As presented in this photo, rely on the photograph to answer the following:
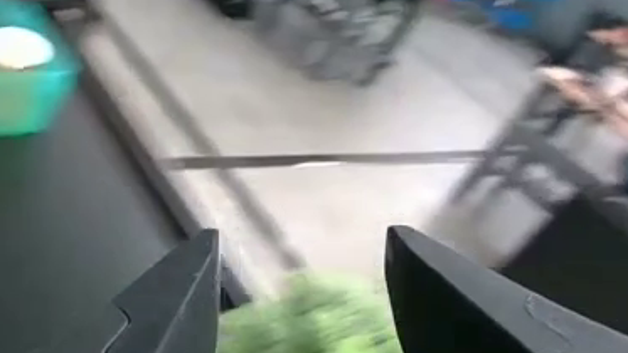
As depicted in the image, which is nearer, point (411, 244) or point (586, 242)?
point (411, 244)

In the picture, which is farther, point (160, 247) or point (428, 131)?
point (428, 131)

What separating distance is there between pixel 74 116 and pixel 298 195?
5.631 feet

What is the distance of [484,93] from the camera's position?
5.094 m

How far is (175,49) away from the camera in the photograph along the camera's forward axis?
2701 millimetres

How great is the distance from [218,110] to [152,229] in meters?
2.047

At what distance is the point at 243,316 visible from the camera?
0.905 ft

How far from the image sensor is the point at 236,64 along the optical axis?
2921mm

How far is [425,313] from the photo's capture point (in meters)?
0.093

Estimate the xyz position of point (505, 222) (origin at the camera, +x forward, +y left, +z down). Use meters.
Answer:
(3.022, -1.006, 0.242)

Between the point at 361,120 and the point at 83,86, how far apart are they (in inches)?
106.10

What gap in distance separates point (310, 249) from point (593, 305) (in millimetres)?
1127

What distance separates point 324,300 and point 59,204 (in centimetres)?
24.2

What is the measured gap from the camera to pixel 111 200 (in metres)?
0.435

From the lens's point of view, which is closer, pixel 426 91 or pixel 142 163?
pixel 142 163

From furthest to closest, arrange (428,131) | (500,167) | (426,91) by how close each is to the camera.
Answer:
(426,91)
(428,131)
(500,167)

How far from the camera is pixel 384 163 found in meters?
2.871

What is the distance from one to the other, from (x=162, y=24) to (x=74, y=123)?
2.570m

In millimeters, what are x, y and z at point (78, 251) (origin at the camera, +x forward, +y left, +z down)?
(375, 167, 53)

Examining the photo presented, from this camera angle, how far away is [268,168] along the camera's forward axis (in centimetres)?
224.2

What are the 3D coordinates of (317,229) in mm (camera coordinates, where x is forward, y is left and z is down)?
(2078, -7, 196)

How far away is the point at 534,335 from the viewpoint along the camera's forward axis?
0.069 m

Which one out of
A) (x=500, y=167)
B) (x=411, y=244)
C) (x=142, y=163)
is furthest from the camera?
(x=500, y=167)
